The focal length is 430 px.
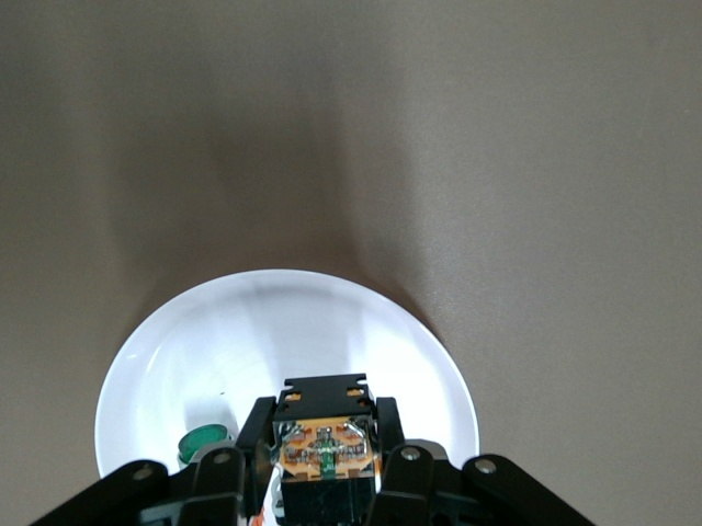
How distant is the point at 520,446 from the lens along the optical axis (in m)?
0.22

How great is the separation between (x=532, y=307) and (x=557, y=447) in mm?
79

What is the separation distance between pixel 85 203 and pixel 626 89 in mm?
253

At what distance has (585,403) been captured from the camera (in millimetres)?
216

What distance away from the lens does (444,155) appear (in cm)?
19.3

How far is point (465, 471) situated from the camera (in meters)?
0.11

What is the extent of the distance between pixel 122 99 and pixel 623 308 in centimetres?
25.5

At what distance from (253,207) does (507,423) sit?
168 millimetres

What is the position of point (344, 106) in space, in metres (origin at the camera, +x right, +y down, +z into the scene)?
(-0.004, -0.071, 0.189)

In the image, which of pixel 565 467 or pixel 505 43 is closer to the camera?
pixel 505 43

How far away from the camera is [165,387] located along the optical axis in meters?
0.21

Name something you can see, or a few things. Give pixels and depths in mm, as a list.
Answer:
- plate (165,356): 204 mm
- orange switch (326,436): 143 mm

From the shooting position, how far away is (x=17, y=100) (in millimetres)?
190

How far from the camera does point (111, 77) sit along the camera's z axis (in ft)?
0.61

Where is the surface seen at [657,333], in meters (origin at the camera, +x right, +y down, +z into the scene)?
(0.150, 0.034, 0.208)

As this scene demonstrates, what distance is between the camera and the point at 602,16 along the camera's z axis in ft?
0.59

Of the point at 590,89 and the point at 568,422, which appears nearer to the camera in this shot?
the point at 590,89
